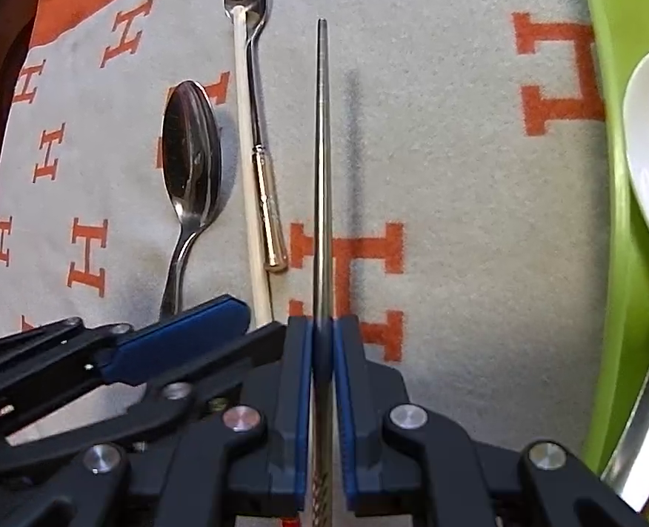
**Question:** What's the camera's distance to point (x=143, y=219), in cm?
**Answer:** 20.8

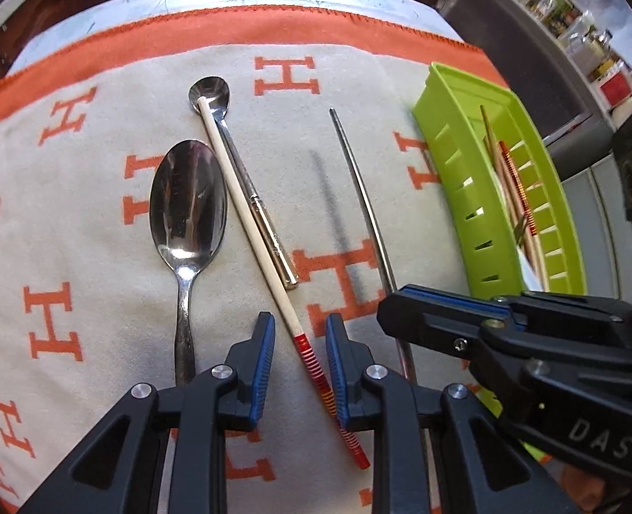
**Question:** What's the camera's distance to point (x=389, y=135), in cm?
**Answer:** 16.1

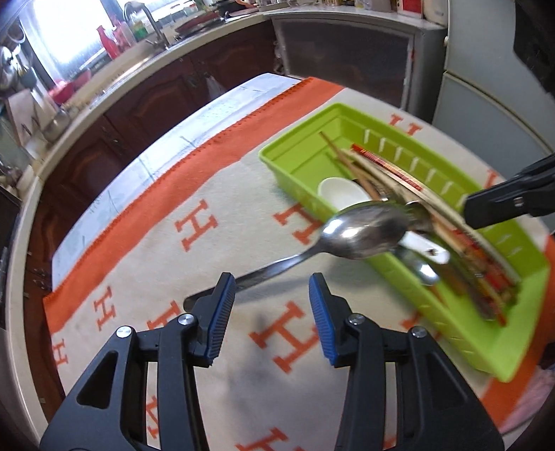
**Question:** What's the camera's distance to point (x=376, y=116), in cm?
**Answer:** 23.6

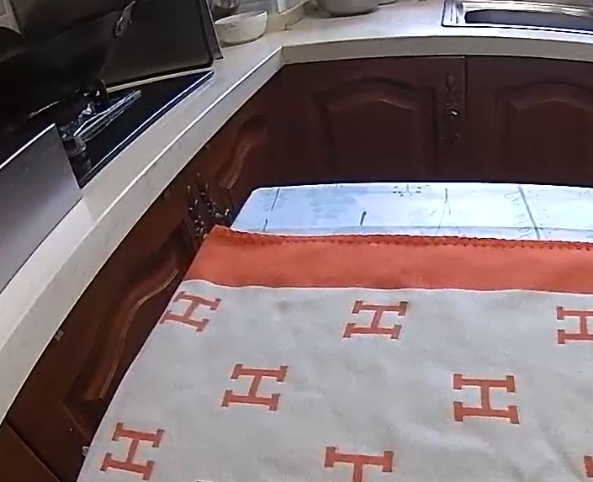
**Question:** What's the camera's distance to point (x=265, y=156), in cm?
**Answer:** 90.8

